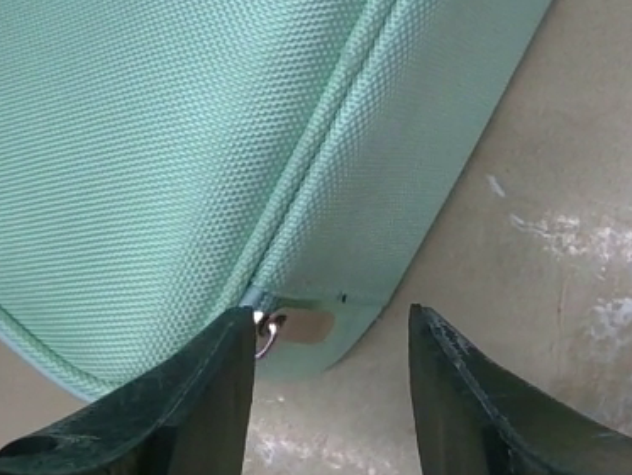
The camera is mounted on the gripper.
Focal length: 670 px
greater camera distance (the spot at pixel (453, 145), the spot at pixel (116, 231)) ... The spot at pixel (453, 145)
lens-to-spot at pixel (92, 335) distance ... 168 millimetres
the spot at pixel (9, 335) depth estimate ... 183 millimetres
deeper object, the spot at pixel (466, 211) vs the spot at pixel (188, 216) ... The spot at pixel (466, 211)
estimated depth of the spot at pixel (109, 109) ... 171 millimetres
